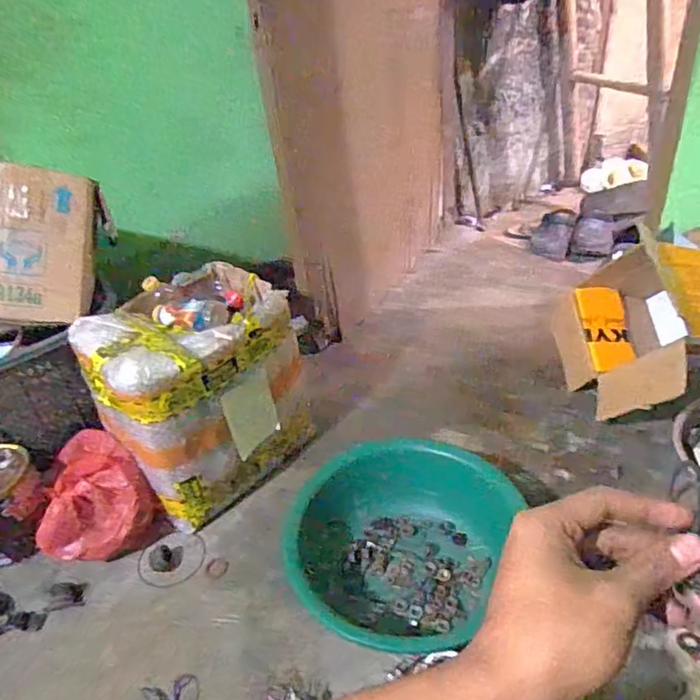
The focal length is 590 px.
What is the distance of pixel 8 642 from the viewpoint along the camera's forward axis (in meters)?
0.911

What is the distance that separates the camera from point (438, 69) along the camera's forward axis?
5.142 feet

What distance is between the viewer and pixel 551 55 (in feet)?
6.146

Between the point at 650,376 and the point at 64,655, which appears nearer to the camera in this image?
the point at 64,655

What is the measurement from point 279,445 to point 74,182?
574mm

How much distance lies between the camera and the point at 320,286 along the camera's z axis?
54.08 inches

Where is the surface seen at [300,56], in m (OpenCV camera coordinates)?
(-0.099, -0.583, 1.165)

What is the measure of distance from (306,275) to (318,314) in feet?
0.316

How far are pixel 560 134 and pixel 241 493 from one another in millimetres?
1707

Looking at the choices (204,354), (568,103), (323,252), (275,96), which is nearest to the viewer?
(204,354)

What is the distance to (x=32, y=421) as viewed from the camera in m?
1.076

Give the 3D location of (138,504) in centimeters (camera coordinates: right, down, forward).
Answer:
(-36.2, 26.5, 100.4)

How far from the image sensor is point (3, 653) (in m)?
0.904

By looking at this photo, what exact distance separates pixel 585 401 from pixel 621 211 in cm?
92.2

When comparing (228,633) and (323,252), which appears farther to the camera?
(323,252)

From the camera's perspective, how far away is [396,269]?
1526 mm

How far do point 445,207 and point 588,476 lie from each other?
42.12 inches

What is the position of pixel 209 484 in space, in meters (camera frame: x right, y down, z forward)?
(-0.245, 0.233, 1.021)

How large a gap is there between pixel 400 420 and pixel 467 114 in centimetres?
116.1

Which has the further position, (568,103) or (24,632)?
(568,103)

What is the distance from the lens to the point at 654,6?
5.076 feet

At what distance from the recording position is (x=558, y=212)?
5.805 feet

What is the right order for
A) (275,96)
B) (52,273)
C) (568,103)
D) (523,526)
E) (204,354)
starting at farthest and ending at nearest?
(568,103) > (275,96) > (52,273) > (204,354) > (523,526)
